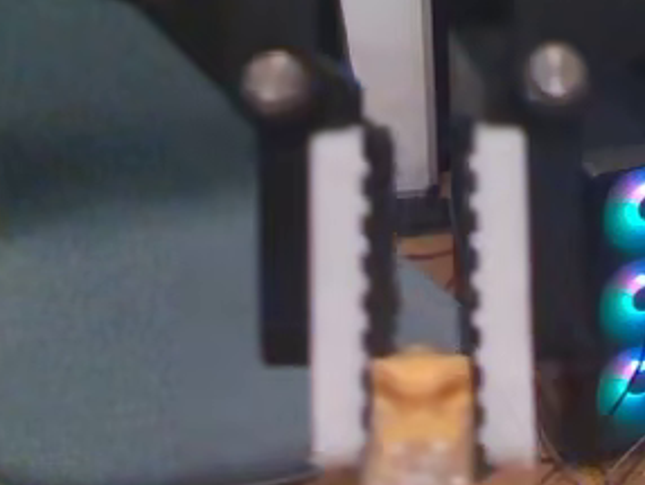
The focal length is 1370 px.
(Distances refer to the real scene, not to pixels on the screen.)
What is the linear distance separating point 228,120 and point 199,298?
215 millimetres

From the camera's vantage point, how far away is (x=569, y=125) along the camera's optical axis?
0.471 ft

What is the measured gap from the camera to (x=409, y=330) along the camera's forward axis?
4.664 ft

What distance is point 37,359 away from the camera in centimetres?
142.5

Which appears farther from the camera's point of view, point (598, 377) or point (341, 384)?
point (598, 377)

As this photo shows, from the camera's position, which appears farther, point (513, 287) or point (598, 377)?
point (598, 377)

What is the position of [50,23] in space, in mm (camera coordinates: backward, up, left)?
(-1526, 236, 291)

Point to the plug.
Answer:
(418, 452)

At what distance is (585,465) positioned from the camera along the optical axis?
6.429 ft

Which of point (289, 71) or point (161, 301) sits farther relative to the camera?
point (161, 301)

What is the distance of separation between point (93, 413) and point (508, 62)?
1.24m

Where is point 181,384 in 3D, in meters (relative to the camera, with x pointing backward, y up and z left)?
(-1.370, -0.138, 0.136)

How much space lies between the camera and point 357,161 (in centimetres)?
14.5

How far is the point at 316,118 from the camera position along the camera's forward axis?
0.14 metres

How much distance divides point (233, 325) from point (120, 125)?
0.928 ft

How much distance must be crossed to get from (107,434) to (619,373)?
0.83 metres

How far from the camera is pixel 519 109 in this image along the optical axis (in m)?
0.14

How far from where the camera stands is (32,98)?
61.34 inches
